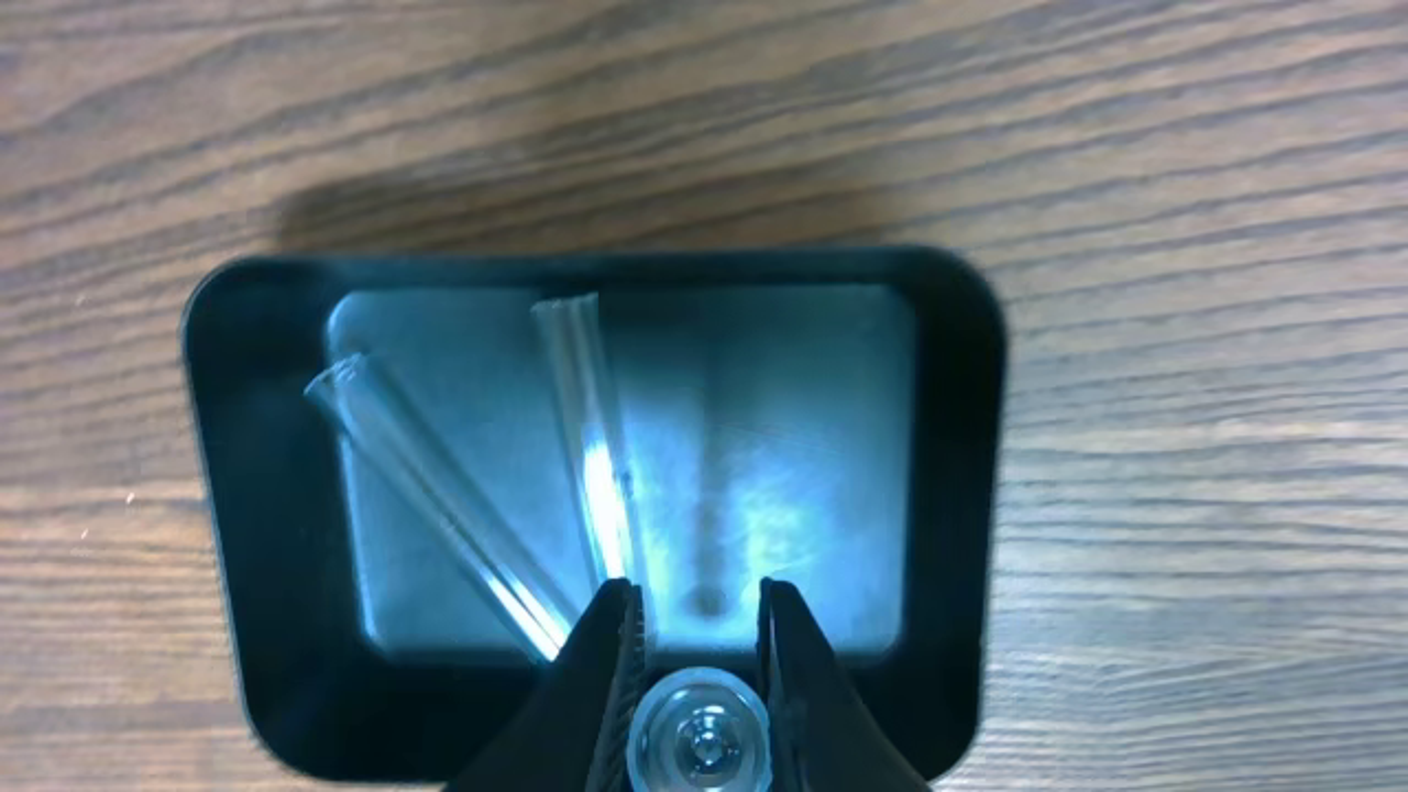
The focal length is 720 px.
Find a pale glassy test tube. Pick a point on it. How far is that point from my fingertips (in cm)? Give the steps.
Where the fingertips would meet: at (703, 624), depth ≈ 9.9 cm
Pale glassy test tube: at (355, 392), depth ≈ 20.5 cm
Ahead = object depth - fingertip depth = 20.5 - 9.9 = 10.6 cm
Right of the fingertips ≈ -9.9 cm
Down from the fingertips ≈ -3.3 cm
Total distance = sqrt(ahead^2 + right^2 + down^2) = sqrt(10.6^2 + (-9.9)^2 + (-3.3)^2) = 14.9 cm
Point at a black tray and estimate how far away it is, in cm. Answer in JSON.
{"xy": [808, 359], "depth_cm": 19.8}
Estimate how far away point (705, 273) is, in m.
0.191
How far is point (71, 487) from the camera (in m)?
0.218
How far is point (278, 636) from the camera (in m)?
0.188
